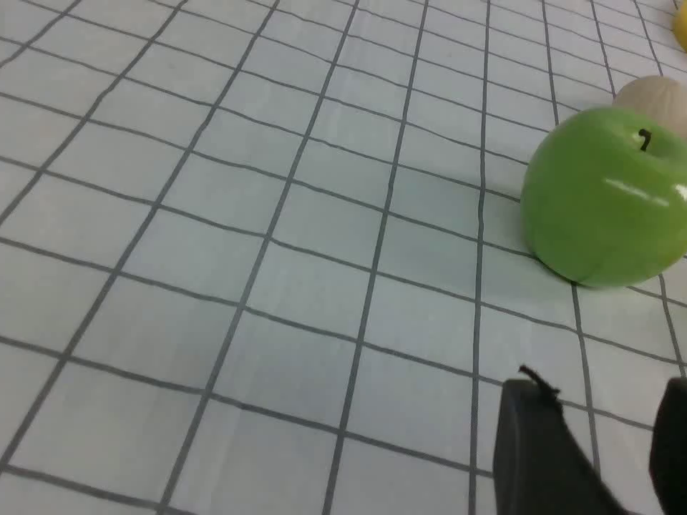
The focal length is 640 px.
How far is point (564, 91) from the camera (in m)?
0.442
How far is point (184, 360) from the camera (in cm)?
22.1
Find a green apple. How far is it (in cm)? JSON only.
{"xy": [617, 184], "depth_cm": 26.8}
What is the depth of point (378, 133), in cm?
34.4
